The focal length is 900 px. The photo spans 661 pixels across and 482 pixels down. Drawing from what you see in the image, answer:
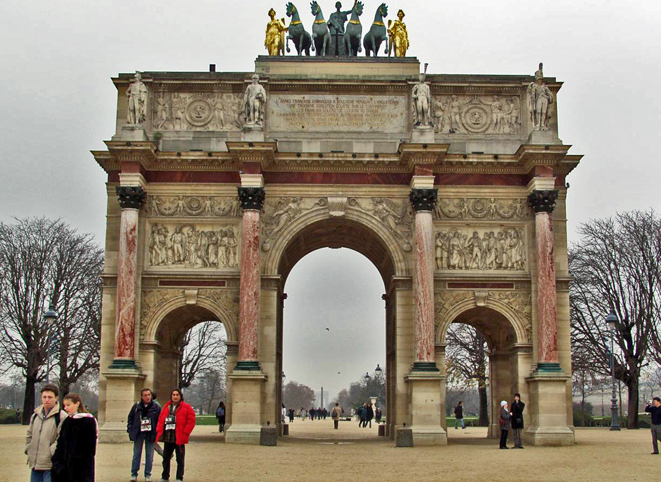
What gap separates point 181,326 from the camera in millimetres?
32348

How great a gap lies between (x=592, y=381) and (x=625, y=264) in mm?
8263

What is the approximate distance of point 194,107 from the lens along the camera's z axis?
31.2 m

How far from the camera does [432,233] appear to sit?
98.2 feet

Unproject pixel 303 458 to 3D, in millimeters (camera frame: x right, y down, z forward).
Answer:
(-658, 5276, 21778)

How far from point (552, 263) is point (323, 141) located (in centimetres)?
873

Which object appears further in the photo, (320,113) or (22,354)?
(22,354)

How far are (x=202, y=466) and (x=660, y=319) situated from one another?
32031 millimetres

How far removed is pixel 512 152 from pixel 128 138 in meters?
13.0

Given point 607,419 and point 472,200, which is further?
point 607,419

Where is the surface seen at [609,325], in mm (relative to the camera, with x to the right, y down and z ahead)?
(11889, 3610, 38253)

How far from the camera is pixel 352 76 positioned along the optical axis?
31221mm

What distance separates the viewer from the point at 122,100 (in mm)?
31345

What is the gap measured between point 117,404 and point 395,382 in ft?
31.0

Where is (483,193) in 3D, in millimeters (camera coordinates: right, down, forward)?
(5232, -1635, 30641)

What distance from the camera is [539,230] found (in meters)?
29.6

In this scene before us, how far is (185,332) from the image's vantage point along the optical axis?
33129 millimetres

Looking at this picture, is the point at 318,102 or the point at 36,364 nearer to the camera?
the point at 318,102

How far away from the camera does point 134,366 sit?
28604 mm

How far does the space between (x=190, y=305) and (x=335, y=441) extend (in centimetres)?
684

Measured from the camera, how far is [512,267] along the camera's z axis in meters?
30.2
